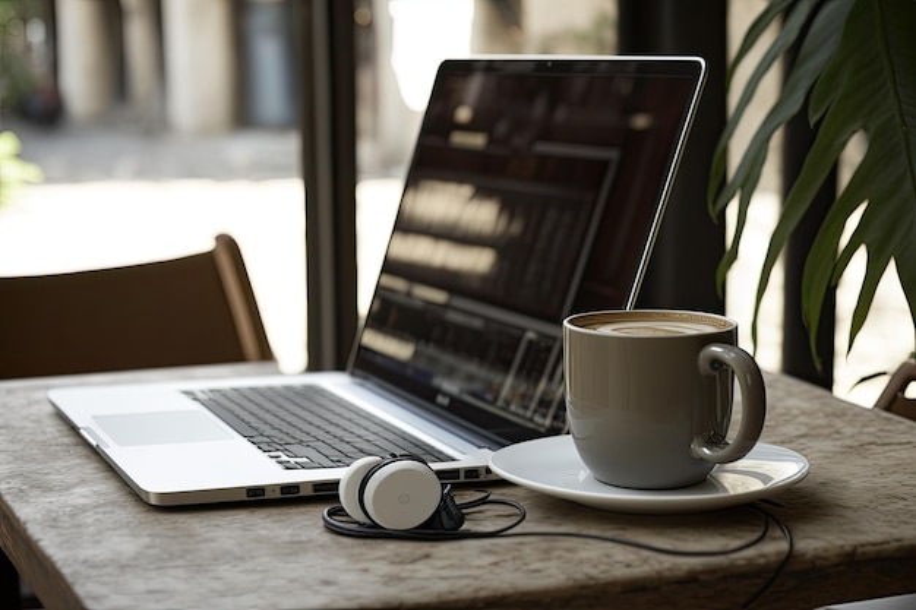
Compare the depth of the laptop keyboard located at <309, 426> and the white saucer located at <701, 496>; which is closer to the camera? the white saucer
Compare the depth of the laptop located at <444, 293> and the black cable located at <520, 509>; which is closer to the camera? the black cable
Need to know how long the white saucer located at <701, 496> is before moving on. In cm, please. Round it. 14 centimetres
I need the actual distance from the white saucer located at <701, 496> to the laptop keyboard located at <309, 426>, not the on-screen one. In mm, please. 277 millimetres
